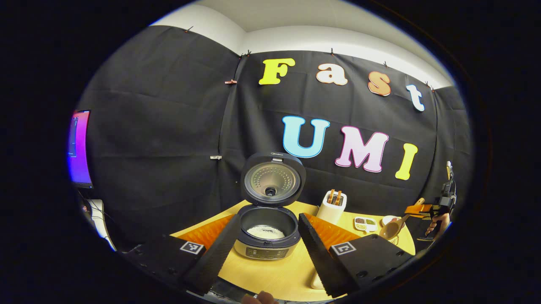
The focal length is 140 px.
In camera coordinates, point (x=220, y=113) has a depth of 103.1 centimetres.
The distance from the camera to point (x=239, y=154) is 110.1 centimetres.
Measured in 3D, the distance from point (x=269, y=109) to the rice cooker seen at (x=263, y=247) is 97.8 centimetres.
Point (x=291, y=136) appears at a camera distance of 94.0 centimetres.
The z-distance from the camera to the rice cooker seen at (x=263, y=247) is 28.8 centimetres.
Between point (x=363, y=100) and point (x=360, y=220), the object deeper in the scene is point (x=363, y=100).
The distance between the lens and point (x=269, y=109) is 98.5 centimetres.
